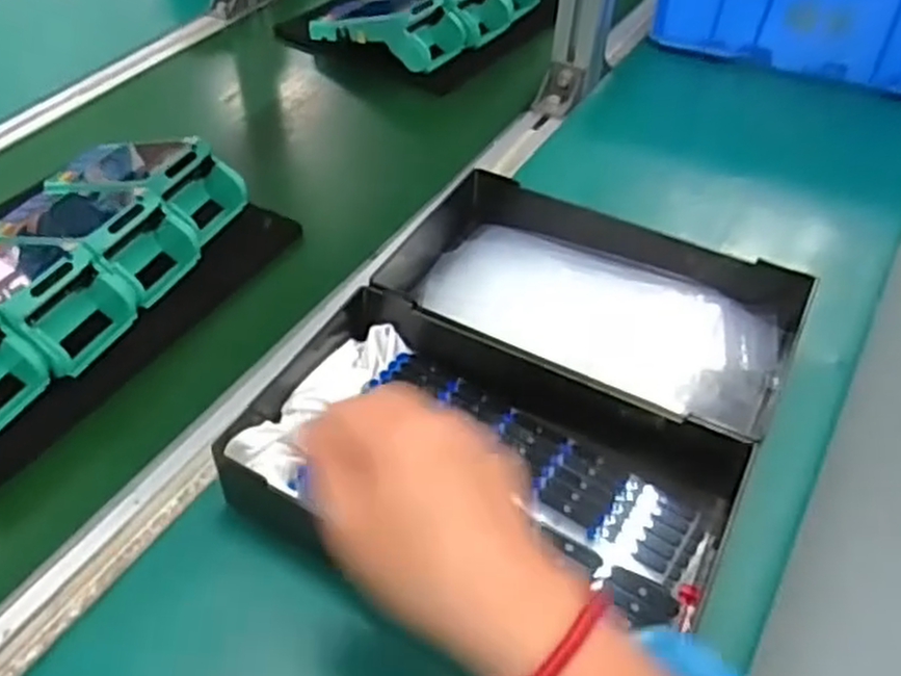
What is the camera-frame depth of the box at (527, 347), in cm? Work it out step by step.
Edges: (213, 449), (702, 608)
Physical size across the view ~ 33.2 cm
Size in the image = sqrt((702 - 213)**2 + (608 - 449)**2) = 514 px
Focal length ~ 800 px
Depth = focal length * physical size / size in the image = 800 * 33.2 / 514 = 51.7 cm
